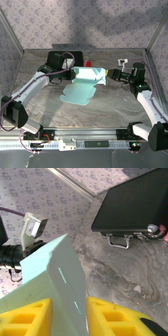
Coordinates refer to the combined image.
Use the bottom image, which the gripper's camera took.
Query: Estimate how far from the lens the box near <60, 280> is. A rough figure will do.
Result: Around 12 centimeters
